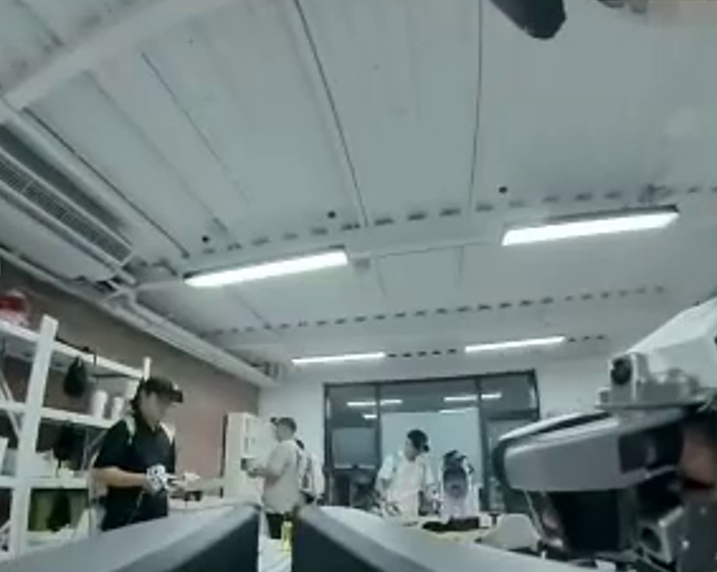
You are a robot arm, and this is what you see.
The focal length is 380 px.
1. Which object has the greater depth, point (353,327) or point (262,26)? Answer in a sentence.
Point (353,327), it's more distant.
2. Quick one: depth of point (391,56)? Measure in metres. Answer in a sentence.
It's roughly 1.8 m from the lens.
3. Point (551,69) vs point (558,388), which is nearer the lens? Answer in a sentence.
Point (551,69) is the nearer one.
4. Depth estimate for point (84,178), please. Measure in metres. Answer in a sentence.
Point (84,178) sits about 2.0 m away.
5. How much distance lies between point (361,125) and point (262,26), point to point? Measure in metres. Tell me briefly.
Around 0.8 m.
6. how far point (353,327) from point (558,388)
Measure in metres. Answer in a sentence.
I get 2.7 m.
